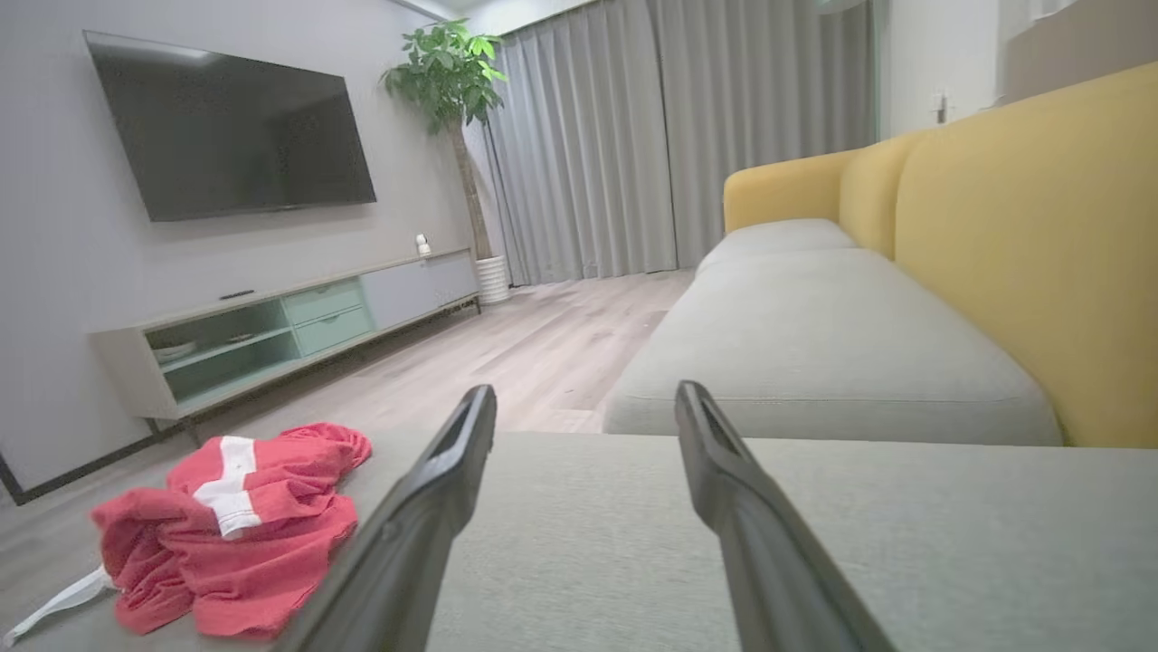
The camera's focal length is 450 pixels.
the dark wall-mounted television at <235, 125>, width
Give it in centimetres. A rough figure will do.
It measures about 74 cm.
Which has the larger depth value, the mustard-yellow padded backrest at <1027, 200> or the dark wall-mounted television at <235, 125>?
My answer is the dark wall-mounted television.
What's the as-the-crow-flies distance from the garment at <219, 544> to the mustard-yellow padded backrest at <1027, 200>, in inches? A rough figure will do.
The distance is about 40 in.
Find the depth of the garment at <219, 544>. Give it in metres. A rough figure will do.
0.33 m or so.
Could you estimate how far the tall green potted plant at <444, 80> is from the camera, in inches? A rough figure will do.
120 in.
